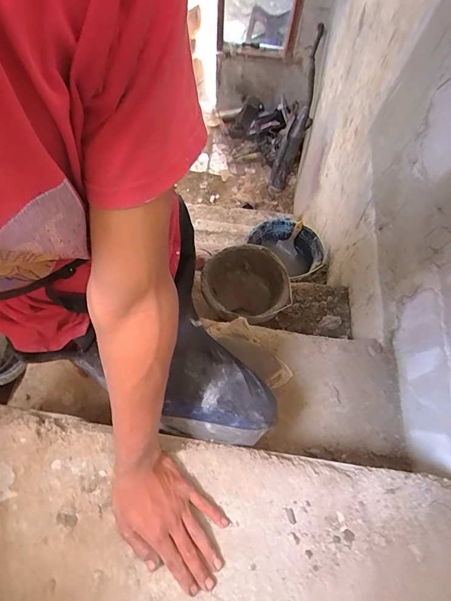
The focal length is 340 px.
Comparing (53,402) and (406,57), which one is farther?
(406,57)

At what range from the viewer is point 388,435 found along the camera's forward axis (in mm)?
736

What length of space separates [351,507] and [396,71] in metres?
1.193

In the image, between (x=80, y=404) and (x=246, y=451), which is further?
(x=80, y=404)

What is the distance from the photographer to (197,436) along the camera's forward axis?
1.770ft

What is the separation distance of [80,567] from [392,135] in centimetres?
123.3

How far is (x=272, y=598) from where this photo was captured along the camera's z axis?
0.441 meters

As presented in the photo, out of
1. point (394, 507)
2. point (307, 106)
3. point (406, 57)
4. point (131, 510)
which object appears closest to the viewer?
point (131, 510)

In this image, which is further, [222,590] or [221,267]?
[221,267]

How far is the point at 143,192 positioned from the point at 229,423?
0.380m

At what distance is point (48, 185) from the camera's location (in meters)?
0.230

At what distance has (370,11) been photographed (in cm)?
140.1

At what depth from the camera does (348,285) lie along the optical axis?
1.163 meters

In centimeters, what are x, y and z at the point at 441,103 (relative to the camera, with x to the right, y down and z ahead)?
(52.2, -47.6, 82.2)

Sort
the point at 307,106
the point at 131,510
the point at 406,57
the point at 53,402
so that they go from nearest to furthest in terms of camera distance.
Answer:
the point at 131,510 < the point at 53,402 < the point at 406,57 < the point at 307,106

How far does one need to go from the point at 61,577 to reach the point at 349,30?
2.297 metres

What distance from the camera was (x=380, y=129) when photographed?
1.095 m

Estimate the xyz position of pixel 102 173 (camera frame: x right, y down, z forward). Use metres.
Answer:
(-0.088, -0.091, 0.243)

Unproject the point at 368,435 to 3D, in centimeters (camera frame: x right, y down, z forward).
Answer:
(30.8, 29.2, 73.6)

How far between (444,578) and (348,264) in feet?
2.993

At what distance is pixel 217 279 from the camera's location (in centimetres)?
108.4

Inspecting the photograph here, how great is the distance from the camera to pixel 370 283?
0.992m

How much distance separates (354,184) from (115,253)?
1.205m
